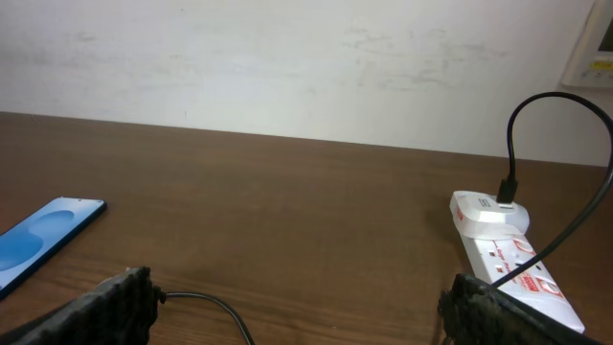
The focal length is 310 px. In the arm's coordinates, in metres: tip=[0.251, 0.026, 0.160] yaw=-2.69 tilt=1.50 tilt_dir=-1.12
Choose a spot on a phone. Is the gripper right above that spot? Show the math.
Phone: pixel (36, 238)
Where the gripper would land: below the image
Error right in the image ~ -0.298 m
Error up in the image ~ 0.199 m
Image right, in the arm's axes = (cos(yaw), sin(yaw)) = (cos(-2.69), sin(-2.69)) = (-0.900, -0.436)
Image up, in the arm's axes = (-sin(yaw), cos(yaw)) = (0.436, -0.900)
Move = error right * image right + error up * image up = -0.298 * (-0.900, -0.436) + 0.199 * (0.436, -0.900) = (0.355, -0.049) m
Goal = tip + move = (0.251, 0.026) + (0.355, -0.049) = (0.606, -0.023) m
Length of the move = sqrt(0.355**2 + (-0.049)**2) = 0.358 m
Lined up (within 0.02 m)? 0.358 >= 0.02, so no
